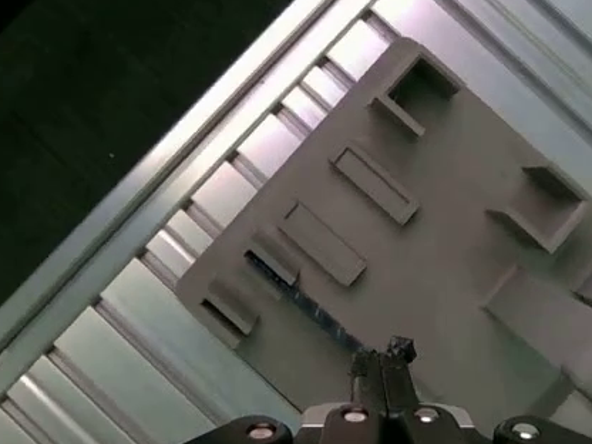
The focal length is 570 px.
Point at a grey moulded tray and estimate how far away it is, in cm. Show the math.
Pixel: (416, 221)
Opposite edges: (288, 161), (558, 406)
Span in pixels = √((558 − 288)² + (406 − 161)²) = 365 px
Actual span ≈ 21.6 cm
Distance from the camera = focal length × actual span ÷ span in pixels = 570 × 21.6 ÷ 365 = 33.7 cm
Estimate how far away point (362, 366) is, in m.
0.162
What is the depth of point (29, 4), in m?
1.192
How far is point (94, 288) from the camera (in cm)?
33.7
